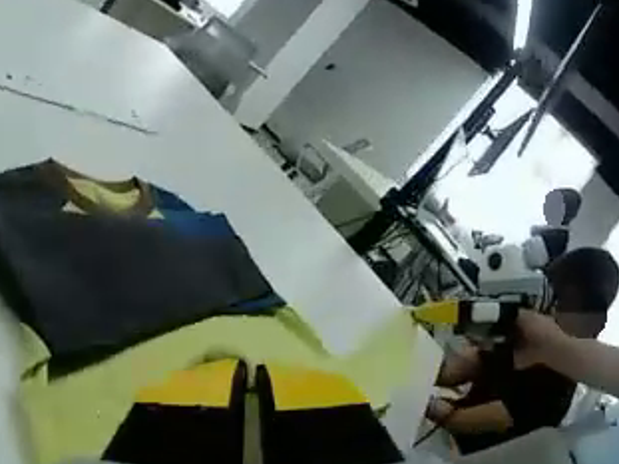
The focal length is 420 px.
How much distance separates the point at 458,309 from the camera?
422mm

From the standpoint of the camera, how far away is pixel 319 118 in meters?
5.120

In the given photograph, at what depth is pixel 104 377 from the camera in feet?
0.759

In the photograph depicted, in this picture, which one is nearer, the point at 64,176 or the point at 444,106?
the point at 64,176

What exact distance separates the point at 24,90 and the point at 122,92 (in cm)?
24.4

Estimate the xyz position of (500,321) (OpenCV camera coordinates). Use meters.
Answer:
(0.214, 0.103, 0.427)

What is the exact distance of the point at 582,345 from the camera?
0.453m

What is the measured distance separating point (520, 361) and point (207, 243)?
16.43 inches

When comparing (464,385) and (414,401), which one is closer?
(414,401)

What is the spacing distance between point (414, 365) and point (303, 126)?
4.759m

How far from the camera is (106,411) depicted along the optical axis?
0.215 metres

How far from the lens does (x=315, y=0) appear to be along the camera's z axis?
12.999ft

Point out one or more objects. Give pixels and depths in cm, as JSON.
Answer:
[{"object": "thin pale strip", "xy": [68, 96], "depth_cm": 45.9}, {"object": "garment", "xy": [128, 265], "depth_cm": 31.6}]

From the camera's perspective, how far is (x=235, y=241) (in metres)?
0.488

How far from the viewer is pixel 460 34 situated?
15.014ft

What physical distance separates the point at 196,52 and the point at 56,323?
2.928 meters

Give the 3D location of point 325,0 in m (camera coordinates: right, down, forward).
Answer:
(0.235, -2.412, 3.959)

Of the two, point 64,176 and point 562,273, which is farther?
point 562,273
